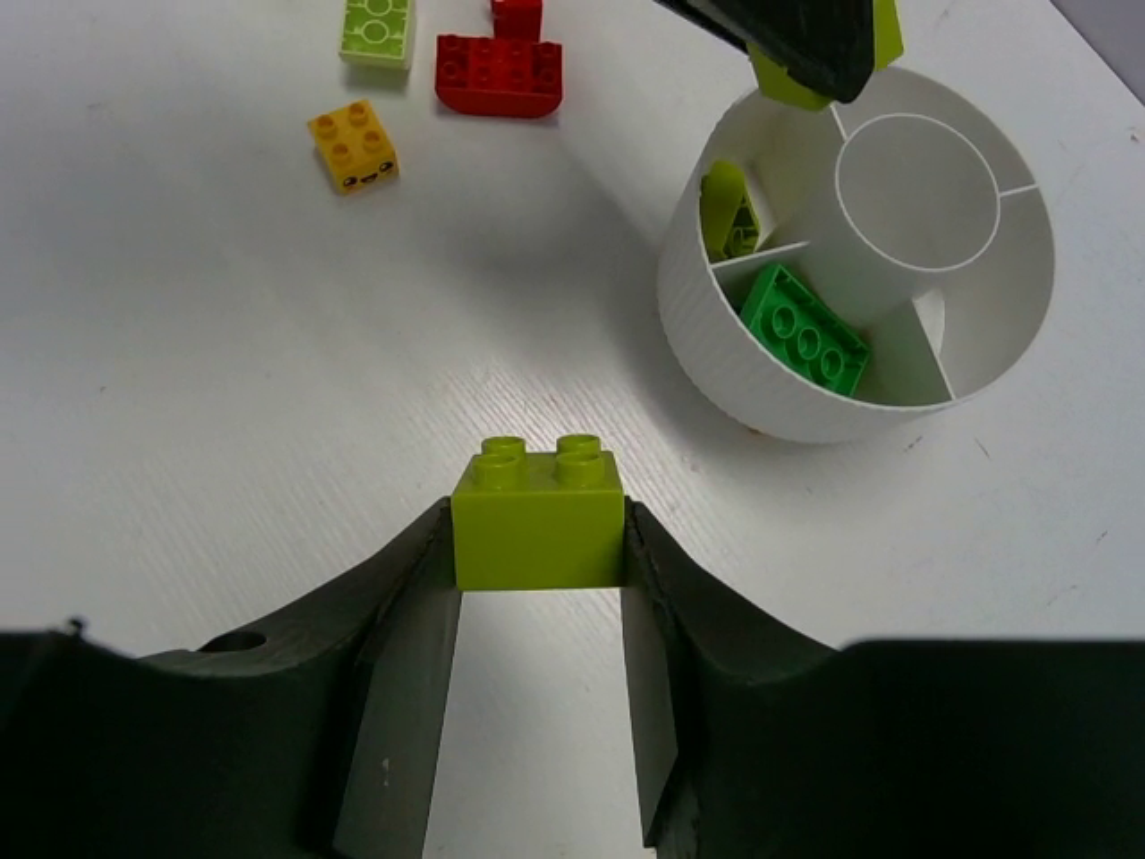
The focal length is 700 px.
**Suppose the yellow-green lego at (x=539, y=518) is to be moved into the yellow-orange lego at (x=360, y=156)'s column of the photo. Is the needed shift toward the left? Answer in JSON.**
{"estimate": "yes"}

**Is the x-value of the yellow-green lego at (x=539, y=518) larger than that of the yellow-orange lego at (x=360, y=156) in the image? Answer in JSON.**
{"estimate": "yes"}

**With a gradient filter shading the upper part of the frame, which of the yellow-green lego at (x=539, y=518) or the small red lego at (x=487, y=76) receives heavier shading? Answer in JSON.**
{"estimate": "the small red lego"}

